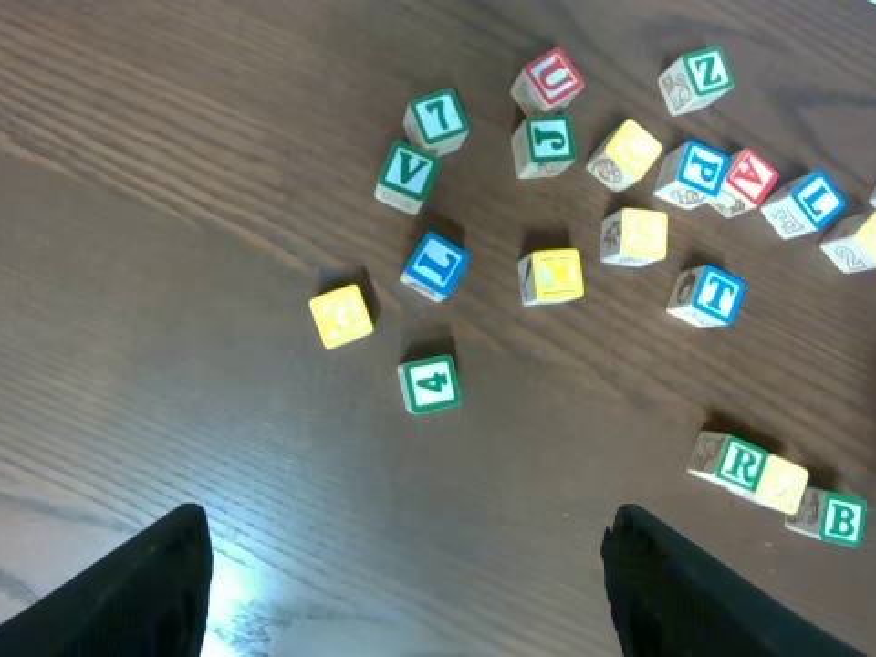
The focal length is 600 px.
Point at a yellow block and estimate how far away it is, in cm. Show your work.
Pixel: (632, 148)
Edges: (616, 134), (651, 164)
Apparent size = √((651 - 616)² + (164 - 134)²) = 46 px
True size ≈ 2.9 cm
Distance = focal length × true size / apparent size = 600 × 2.9 / 46 = 37.8 cm
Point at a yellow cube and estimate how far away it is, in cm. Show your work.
Pixel: (340, 312)
Edges: (332, 290), (350, 340)
Apparent size = √((350 - 332)² + (340 - 290)²) = 53 px
True size ≈ 3.1 cm
Distance = focal length × true size / apparent size = 600 × 3.1 / 53 = 35.1 cm
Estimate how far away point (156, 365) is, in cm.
36.1
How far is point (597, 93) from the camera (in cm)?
40.8
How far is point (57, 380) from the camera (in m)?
0.354
